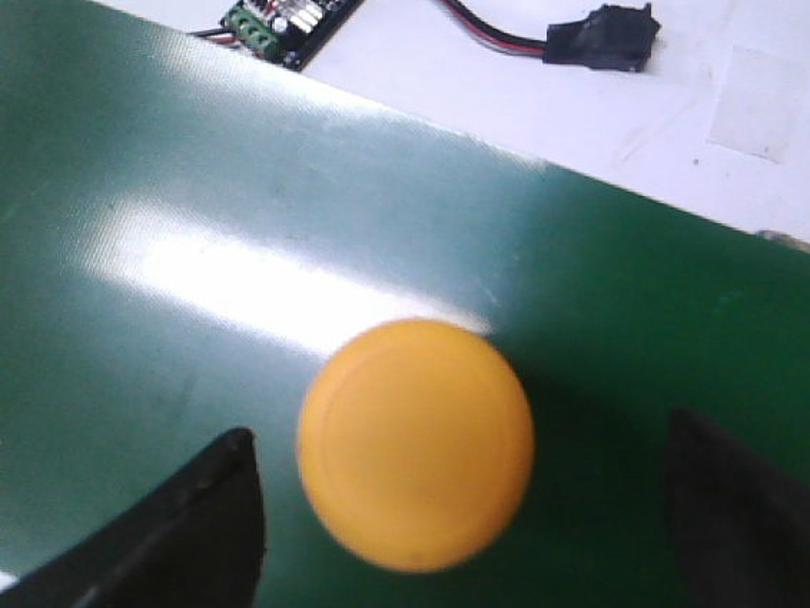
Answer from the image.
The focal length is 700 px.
Q: Sideways adjustment for the yellow button at 415,449? Report lengths in cm.
A: left by 0.9 cm
Q: I want to know how far the yellow button at 415,449 is from the camera.
A. 7.0 cm
B. 11.8 cm
A: B
Q: vertical offset of the yellow button at 415,449 from the tool axis in the end effector's frame? Report lengths in cm.
A: up by 0.3 cm
